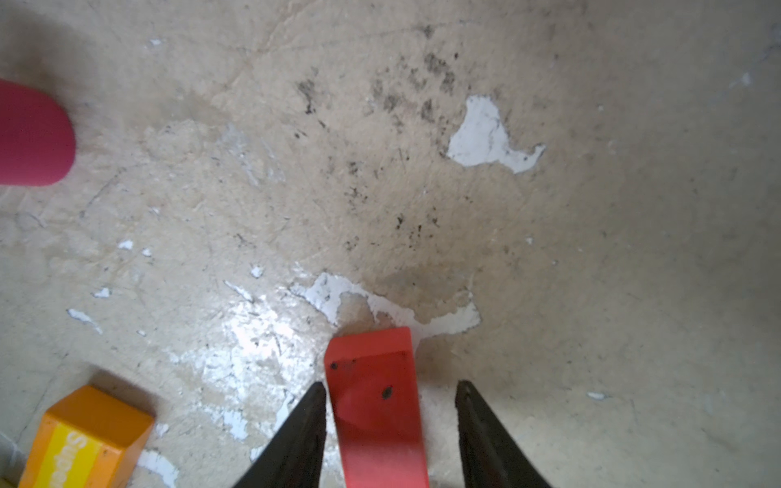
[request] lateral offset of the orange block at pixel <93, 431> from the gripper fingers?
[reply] About 10cm left, I think.
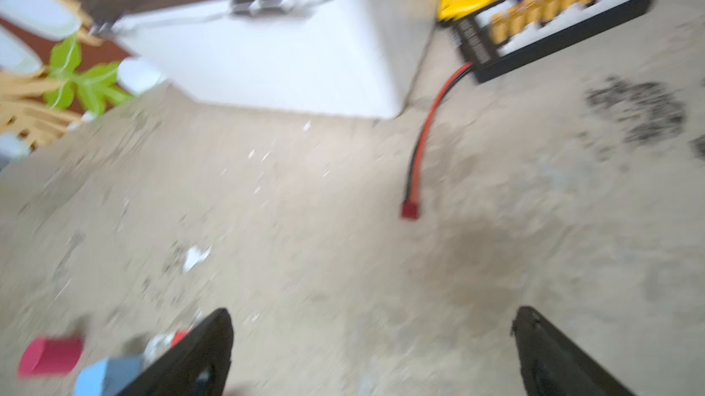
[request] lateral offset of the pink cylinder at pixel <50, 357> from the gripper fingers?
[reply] About 29cm left, I think.
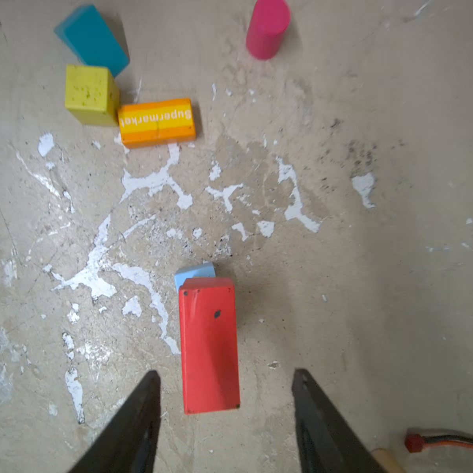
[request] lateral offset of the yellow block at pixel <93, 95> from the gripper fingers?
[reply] About 9cm left, I think.
